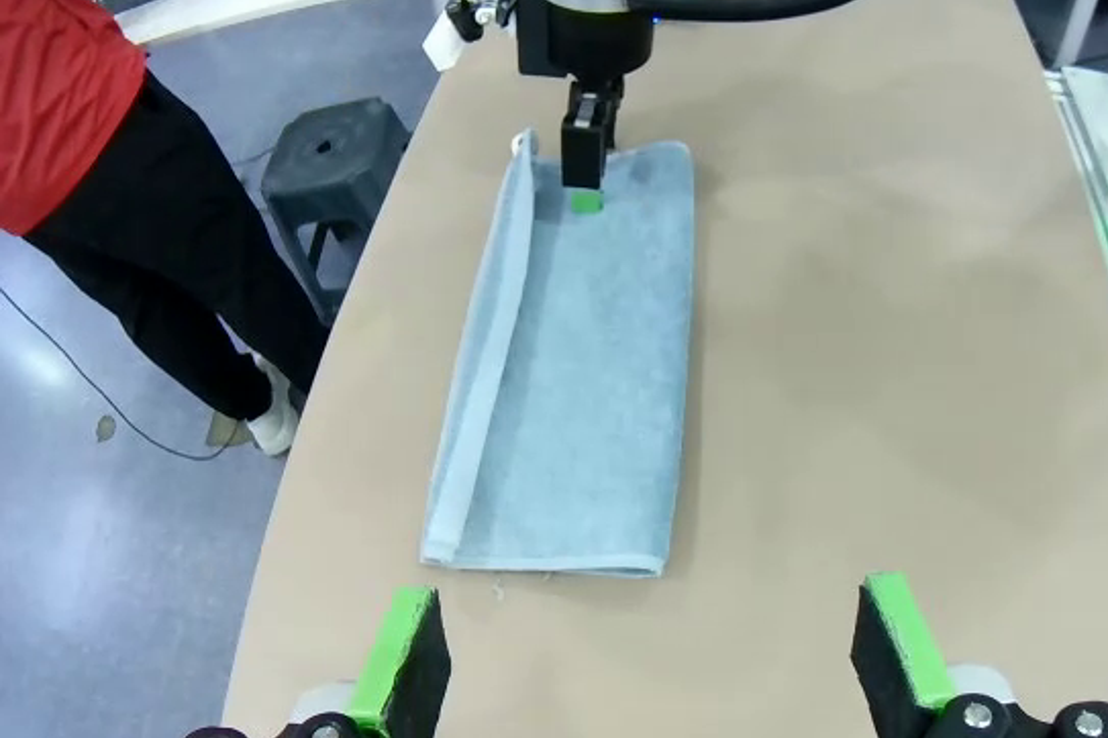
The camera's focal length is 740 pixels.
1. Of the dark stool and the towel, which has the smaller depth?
towel
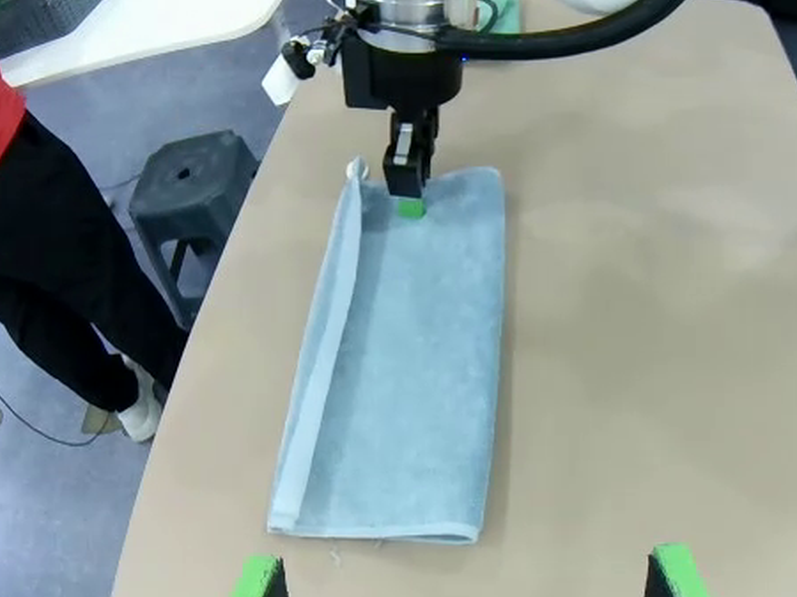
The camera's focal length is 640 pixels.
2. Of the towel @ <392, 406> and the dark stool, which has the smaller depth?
towel
